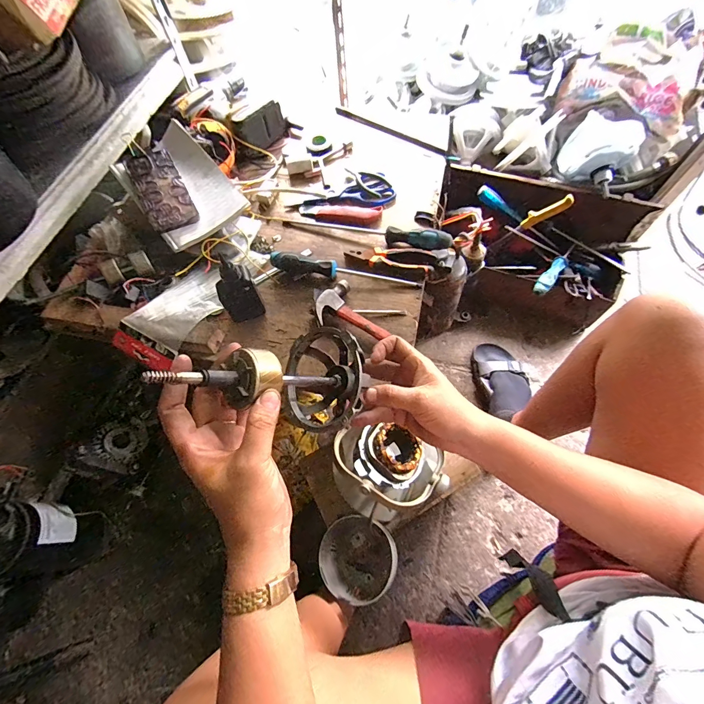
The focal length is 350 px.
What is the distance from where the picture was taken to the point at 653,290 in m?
1.047

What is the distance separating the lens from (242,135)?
0.702m

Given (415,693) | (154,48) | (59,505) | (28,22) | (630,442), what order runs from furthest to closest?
(154,48)
(59,505)
(28,22)
(630,442)
(415,693)

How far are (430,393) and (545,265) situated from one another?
672 millimetres

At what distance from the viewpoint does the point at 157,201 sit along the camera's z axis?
0.603 meters

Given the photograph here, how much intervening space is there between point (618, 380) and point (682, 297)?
0.881 meters

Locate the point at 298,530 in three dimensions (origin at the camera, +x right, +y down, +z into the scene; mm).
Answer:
(-111, 369, 736)

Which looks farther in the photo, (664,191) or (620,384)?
(664,191)

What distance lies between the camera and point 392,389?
33.3 cm

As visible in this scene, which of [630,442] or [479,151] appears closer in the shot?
[630,442]

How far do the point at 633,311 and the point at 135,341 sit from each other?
668mm

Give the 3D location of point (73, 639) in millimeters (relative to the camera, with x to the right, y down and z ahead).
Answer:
(-523, 539, 666)

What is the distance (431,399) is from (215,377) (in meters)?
0.185

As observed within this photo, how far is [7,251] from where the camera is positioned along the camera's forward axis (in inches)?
21.82

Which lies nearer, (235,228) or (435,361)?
(235,228)

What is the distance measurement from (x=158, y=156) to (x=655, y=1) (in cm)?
98.1

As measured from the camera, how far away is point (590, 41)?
0.739 meters

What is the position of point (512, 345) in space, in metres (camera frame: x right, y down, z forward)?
(0.397, -0.016, 0.880)

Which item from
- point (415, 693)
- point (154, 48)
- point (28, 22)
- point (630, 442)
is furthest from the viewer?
point (154, 48)

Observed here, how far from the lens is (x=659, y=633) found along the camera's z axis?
21.5 centimetres

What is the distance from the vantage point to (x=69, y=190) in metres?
0.623

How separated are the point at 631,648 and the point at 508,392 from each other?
22.60 inches

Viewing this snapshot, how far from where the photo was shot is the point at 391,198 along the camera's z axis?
0.677 meters
